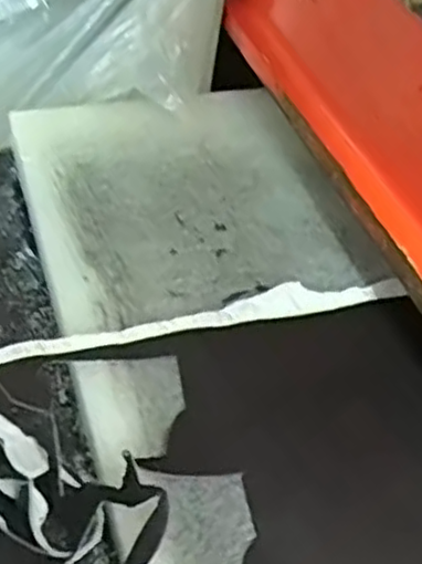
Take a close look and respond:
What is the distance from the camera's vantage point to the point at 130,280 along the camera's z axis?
0.616 metres

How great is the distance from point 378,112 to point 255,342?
0.216 m

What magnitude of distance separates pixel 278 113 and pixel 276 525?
0.410m

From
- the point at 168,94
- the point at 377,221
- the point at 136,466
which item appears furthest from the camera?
the point at 168,94

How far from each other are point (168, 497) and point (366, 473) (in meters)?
0.148

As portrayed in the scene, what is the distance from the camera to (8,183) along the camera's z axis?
720 mm

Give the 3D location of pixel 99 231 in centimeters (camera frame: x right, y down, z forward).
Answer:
(-9.3, -4.2, 64.0)

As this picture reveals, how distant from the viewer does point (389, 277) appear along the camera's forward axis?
2.135ft

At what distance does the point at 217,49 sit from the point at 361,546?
530 mm

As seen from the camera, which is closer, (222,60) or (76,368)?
(76,368)

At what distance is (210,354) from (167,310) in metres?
0.057

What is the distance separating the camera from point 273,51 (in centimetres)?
75.0

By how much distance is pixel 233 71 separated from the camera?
33.82 inches

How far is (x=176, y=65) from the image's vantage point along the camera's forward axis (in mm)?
713

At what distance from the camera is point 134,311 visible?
0.601m

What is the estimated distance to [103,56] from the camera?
79.9 cm

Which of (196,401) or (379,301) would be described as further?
(379,301)

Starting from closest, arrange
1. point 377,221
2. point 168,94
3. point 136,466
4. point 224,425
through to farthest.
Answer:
point 136,466, point 224,425, point 377,221, point 168,94

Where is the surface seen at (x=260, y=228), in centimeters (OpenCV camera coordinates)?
(4.3, -4.8, 68.1)

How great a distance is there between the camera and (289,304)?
0.611 metres

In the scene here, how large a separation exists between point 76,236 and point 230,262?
129 mm

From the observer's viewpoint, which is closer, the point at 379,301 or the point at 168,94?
the point at 379,301

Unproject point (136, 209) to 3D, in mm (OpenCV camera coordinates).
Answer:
(-65, -63, 666)
